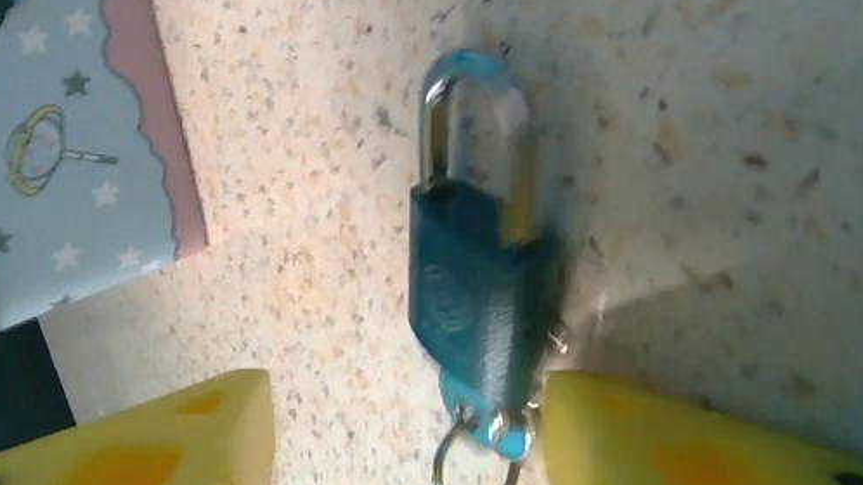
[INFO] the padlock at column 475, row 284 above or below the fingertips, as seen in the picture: above
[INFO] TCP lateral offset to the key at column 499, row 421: 1.3 cm right
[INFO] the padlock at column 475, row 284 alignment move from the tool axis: 0.9 cm right, 1.7 cm up
